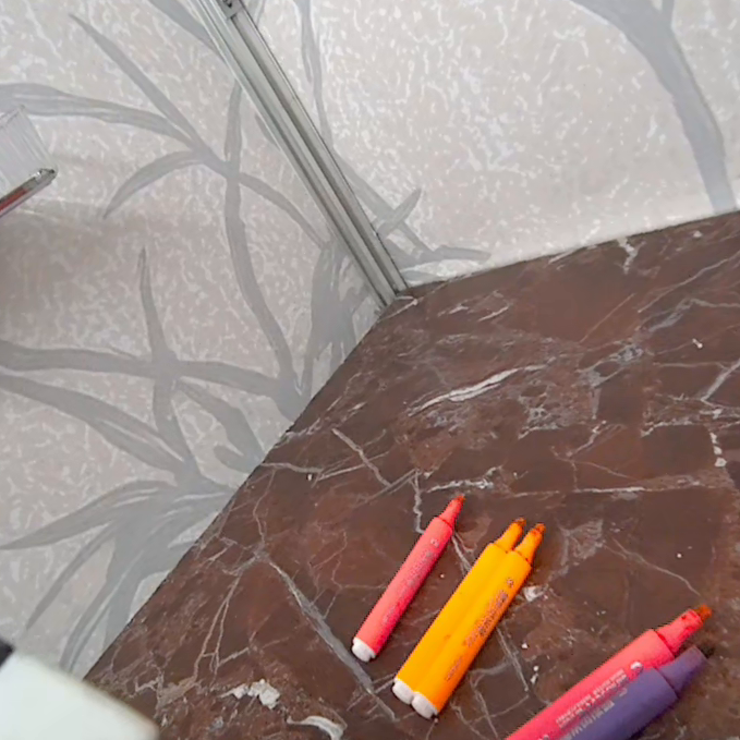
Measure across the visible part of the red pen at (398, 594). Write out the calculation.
Actual span: about 12.2 cm
Endpoints: (358, 658), (461, 496)
Span in the image = sqrt((461 - 358)^2 + (658 - 496)^2) = 192 px
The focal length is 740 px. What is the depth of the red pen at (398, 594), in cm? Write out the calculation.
Distance = focal length * actual span / span in the image = 740 * 12.2 / 192 = 47.0 cm
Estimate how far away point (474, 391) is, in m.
0.601
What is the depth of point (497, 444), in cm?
52.8
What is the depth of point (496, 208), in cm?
76.5
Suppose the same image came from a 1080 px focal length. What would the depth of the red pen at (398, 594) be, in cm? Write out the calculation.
Distance = focal length * actual span / span in the image = 1080 * 12.2 / 192 = 68.6 cm
